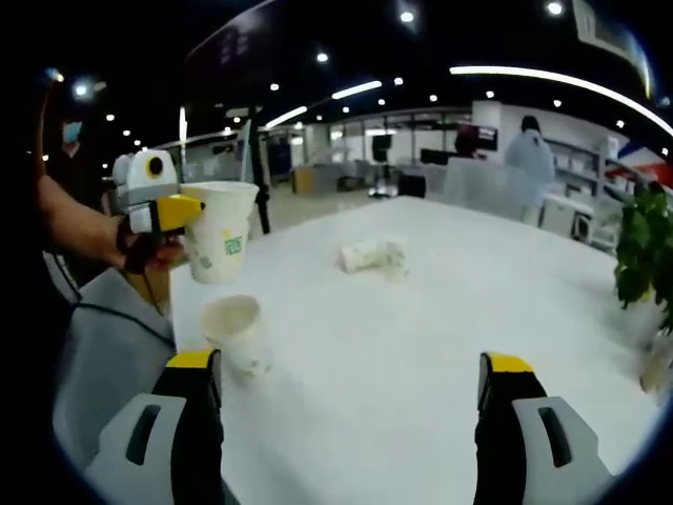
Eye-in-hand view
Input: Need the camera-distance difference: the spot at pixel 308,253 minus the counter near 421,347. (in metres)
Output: 0.30 meters
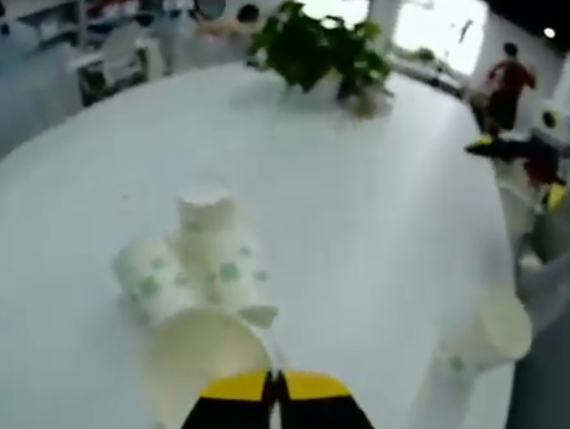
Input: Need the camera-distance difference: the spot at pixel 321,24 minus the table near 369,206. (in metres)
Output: 0.16 meters
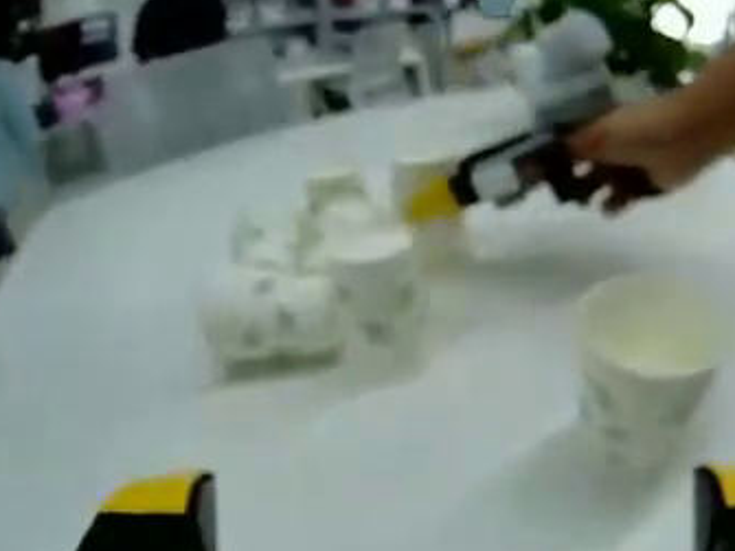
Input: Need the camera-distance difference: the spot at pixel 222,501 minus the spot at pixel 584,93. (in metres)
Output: -0.05 meters
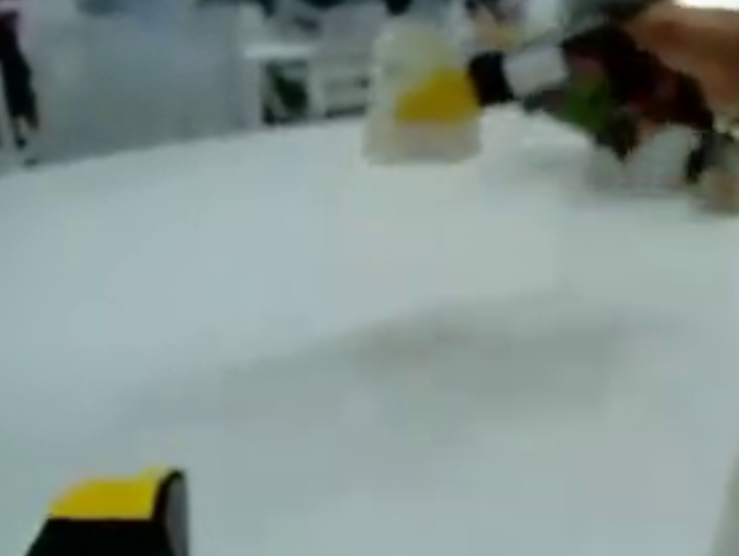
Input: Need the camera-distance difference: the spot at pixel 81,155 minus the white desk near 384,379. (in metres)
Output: 0.55 meters
